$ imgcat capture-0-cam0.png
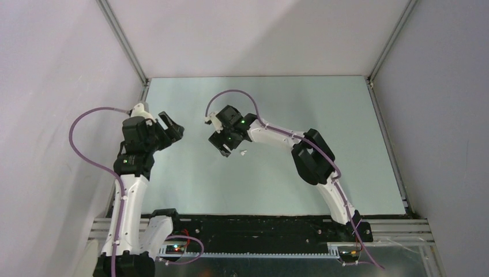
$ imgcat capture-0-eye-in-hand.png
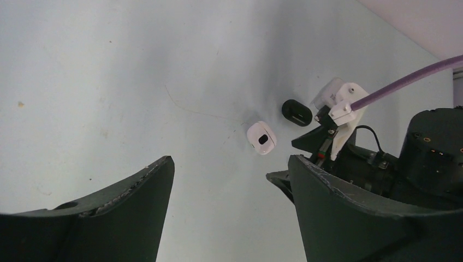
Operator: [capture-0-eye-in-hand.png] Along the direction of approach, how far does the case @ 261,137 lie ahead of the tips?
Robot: Approx. 16.3 centimeters.
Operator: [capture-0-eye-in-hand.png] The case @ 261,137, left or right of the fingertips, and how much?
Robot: About 5.0 centimeters right, I think.
